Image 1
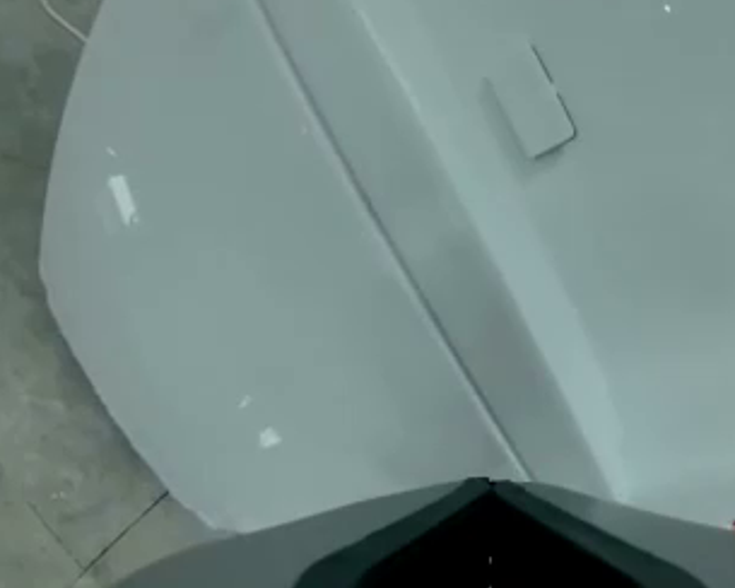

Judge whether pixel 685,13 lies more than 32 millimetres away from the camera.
Yes
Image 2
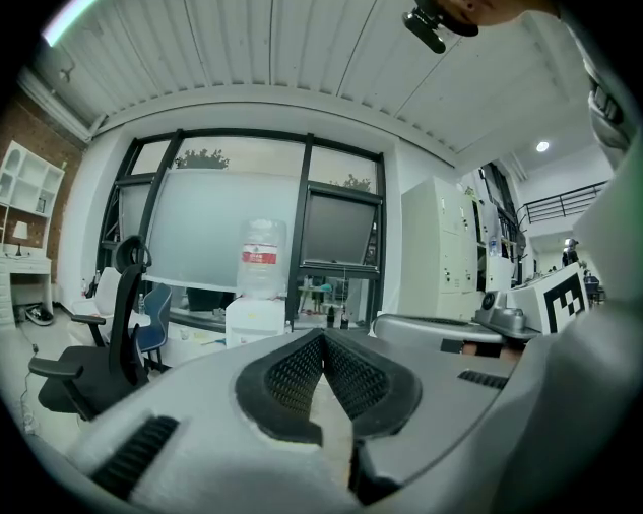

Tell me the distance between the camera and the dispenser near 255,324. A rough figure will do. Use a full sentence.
The photo places the dispenser near 255,324 at a depth of 691 millimetres.
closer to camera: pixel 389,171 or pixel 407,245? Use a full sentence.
Between pixel 389,171 and pixel 407,245, the one closer to the camera is pixel 407,245.
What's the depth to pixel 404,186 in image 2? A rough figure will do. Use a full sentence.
The camera sees pixel 404,186 in image 2 at a depth of 1386 millimetres.
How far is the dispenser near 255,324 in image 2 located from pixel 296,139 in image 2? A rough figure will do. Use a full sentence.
As the crow flies, the dispenser near 255,324 in image 2 to pixel 296,139 in image 2 is 1875 millimetres.
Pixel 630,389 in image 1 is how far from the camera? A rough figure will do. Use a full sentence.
Pixel 630,389 in image 1 lies at roughly 92 millimetres from the camera.
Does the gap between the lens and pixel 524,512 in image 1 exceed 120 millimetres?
No
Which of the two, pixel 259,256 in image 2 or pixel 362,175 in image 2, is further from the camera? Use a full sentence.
Between pixel 259,256 in image 2 and pixel 362,175 in image 2, the greater distance from the camera belongs to pixel 362,175 in image 2.
